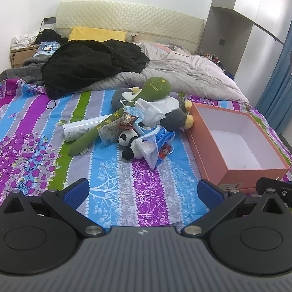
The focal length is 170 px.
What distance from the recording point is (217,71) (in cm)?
132.0

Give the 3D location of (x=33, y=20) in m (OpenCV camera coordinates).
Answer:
(-1.371, -1.521, 1.251)

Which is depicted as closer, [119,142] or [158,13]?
[119,142]

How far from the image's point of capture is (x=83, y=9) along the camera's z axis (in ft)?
4.381

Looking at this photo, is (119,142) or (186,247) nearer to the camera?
(186,247)

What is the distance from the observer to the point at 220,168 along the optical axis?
1.328ft

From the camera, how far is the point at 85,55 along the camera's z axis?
0.669 meters

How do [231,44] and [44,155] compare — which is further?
[231,44]

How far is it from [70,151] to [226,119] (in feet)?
2.074

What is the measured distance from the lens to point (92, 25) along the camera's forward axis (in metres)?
1.504

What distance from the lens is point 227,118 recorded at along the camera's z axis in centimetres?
67.3

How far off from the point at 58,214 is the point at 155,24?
2.152 m

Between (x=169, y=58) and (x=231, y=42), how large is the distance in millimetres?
1338

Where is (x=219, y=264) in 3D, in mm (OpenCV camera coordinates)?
(24, 39, 41)

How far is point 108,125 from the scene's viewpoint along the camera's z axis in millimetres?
493

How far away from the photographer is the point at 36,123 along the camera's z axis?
0.532m

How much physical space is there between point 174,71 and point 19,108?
847 millimetres
